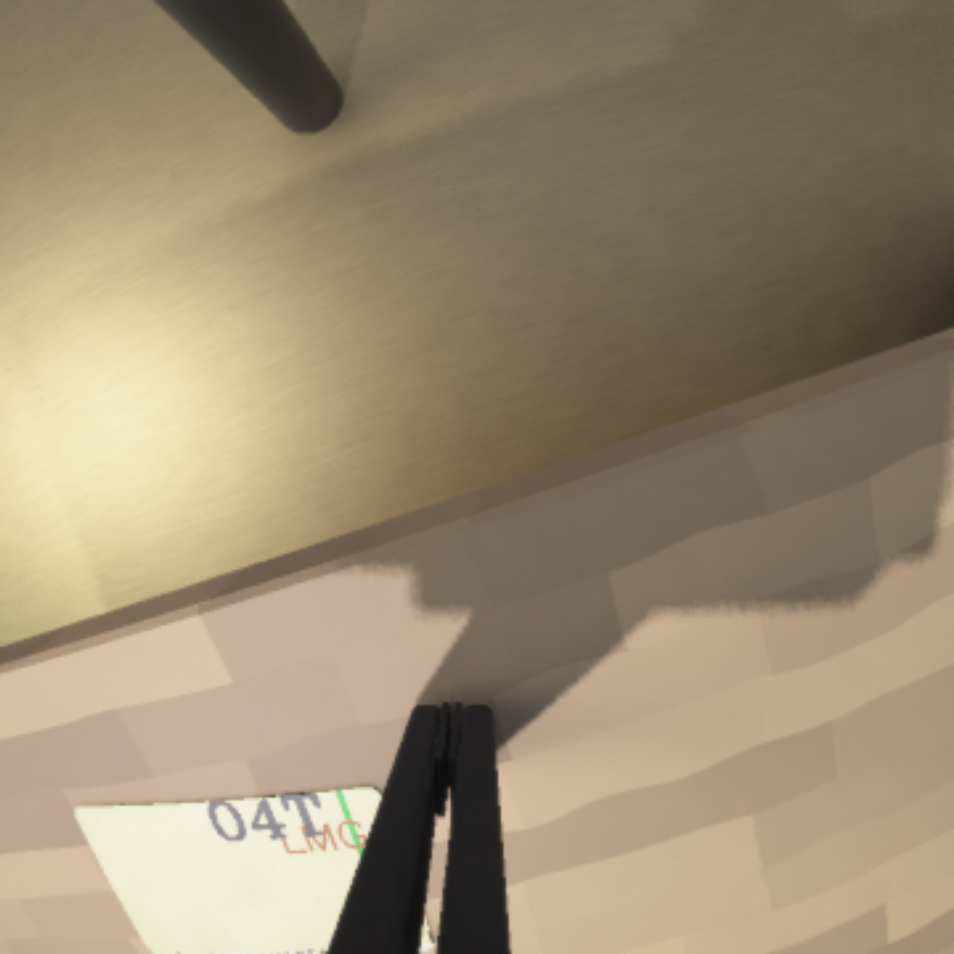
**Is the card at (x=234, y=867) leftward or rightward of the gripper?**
I'd say left.

